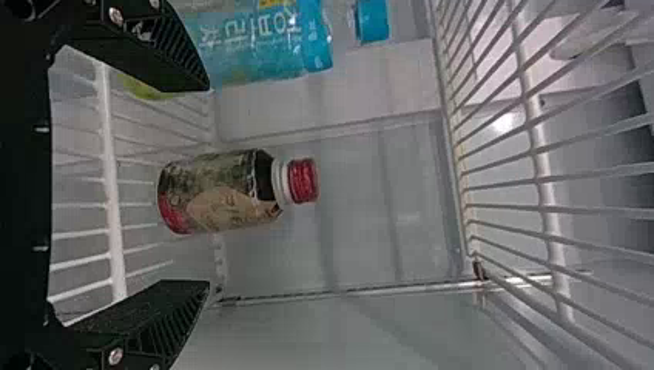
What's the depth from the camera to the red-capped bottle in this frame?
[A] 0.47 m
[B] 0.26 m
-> B
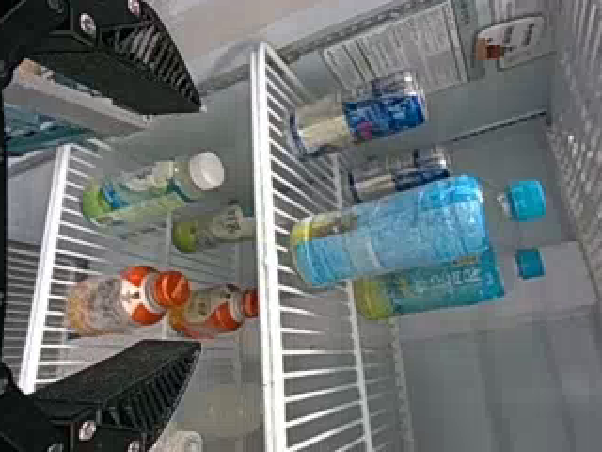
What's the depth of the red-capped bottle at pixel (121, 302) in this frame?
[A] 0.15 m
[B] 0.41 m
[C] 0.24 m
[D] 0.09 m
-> B
